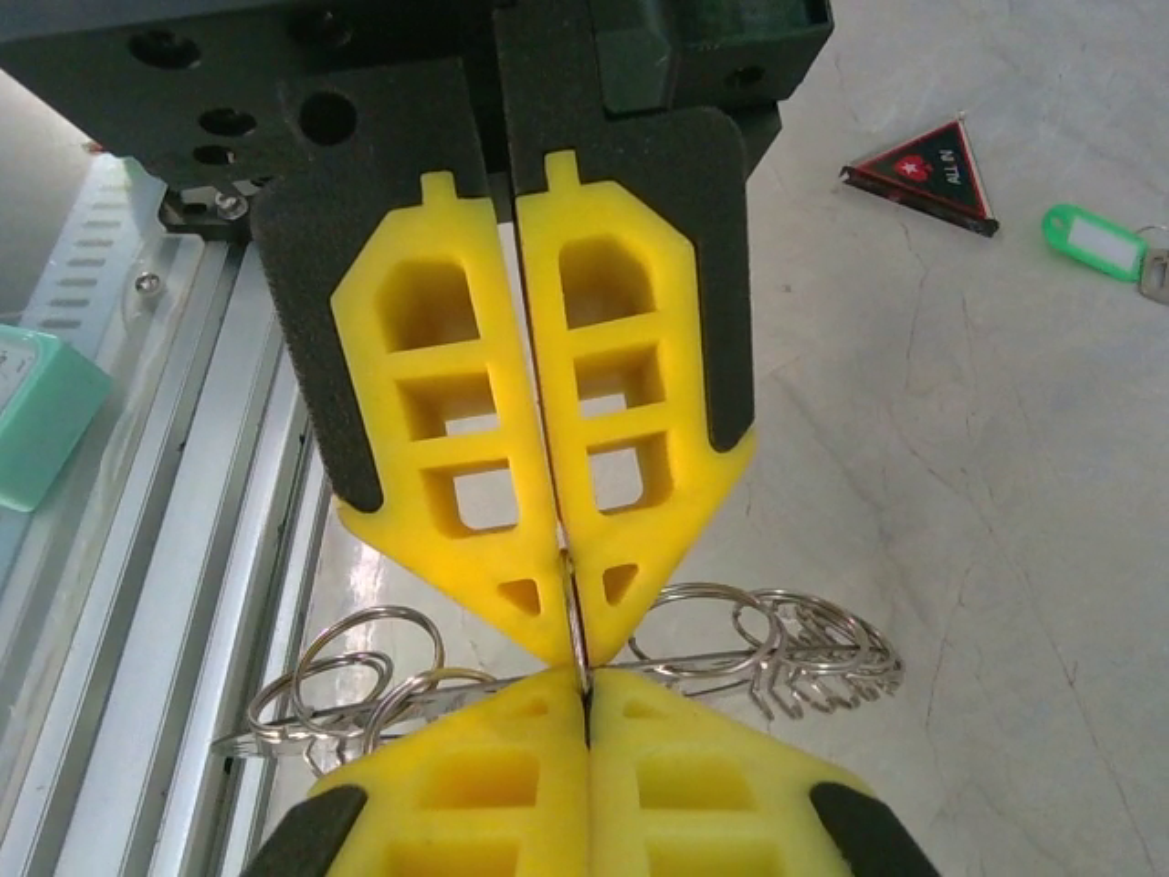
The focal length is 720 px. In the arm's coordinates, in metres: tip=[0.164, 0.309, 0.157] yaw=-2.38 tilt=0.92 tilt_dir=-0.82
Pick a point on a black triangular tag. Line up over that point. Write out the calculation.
Black triangular tag: pixel (926, 174)
Spot straight below the gripper: (579, 764)
Gap right in the image ≈ 0.154 m
Gap up in the image ≈ 0.236 m
Image right, in the arm's axes = (cos(yaw), sin(yaw)) = (cos(-2.38), sin(-2.38)) = (-0.724, -0.690)
Image up, in the arm's axes = (-sin(yaw), cos(yaw)) = (0.690, -0.724)
Move = gap right × image right + gap up × image up = 0.154 × (-0.724, -0.690) + 0.236 × (0.690, -0.724) = (0.051, -0.277) m
Target = tip + move = (0.164, 0.309) + (0.051, -0.277) = (0.215, 0.032) m
Distance to move = √(0.051² + (-0.277)²) = 0.282 m
Already lined up (within 0.02 m)? 0.282 ≥ 0.02, so no
